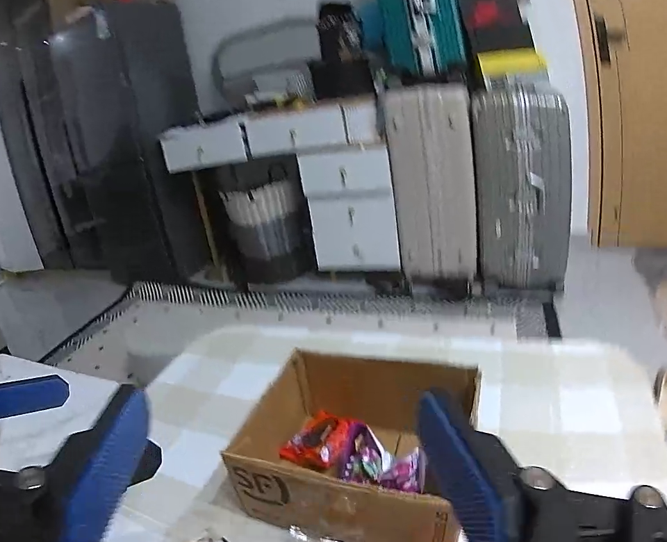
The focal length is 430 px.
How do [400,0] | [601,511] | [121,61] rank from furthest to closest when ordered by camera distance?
[121,61], [400,0], [601,511]

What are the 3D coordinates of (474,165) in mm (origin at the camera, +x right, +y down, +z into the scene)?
(552, -404, 1552)

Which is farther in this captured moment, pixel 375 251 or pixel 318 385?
pixel 375 251

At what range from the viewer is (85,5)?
5.302ft

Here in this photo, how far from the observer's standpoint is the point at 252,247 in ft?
6.303

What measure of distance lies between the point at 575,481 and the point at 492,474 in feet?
1.233

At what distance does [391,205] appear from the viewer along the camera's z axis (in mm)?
1695

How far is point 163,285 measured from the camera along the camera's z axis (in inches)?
85.76

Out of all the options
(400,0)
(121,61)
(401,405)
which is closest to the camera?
(401,405)

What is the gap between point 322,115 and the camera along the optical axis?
1546 millimetres

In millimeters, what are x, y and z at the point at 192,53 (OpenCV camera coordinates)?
(-752, -1232, 2069)

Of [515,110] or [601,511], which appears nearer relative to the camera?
[601,511]

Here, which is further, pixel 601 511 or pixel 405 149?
pixel 405 149

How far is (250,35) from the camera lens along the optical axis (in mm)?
1904

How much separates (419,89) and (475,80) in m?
0.249

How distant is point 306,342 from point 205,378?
0.172 m

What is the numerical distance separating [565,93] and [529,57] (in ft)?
2.078

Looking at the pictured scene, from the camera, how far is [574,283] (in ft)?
5.716

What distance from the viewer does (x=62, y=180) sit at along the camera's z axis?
2.179 m

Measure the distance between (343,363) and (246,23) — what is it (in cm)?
208.2

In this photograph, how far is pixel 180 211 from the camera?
80.36 inches

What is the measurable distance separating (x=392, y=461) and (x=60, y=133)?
2.515 metres

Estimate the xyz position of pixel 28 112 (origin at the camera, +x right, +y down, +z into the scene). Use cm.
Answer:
(-188.5, -103.6, 205.0)
